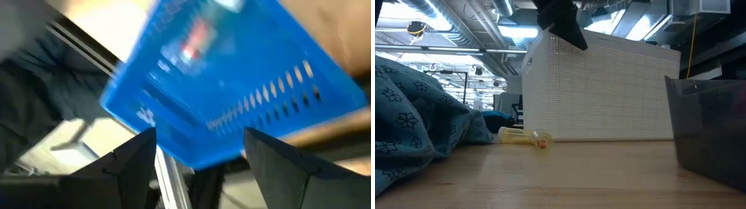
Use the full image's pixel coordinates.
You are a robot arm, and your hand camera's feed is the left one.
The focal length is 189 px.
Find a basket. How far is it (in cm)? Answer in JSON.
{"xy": [233, 87], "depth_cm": 17.7}
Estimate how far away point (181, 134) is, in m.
0.204
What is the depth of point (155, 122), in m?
0.191
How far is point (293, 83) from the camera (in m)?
0.143
